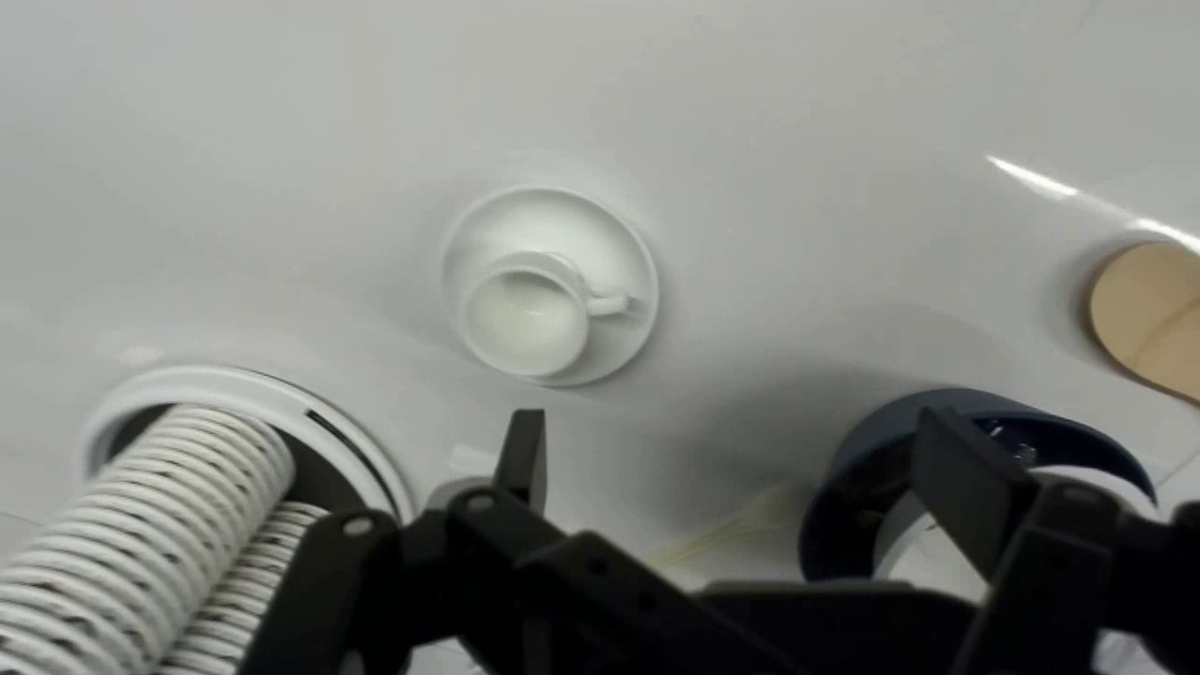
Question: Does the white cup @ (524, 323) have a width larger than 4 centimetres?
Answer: Yes

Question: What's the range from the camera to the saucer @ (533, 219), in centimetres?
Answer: 37

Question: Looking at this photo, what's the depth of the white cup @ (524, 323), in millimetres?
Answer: 373

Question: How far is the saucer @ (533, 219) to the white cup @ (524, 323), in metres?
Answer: 0.06

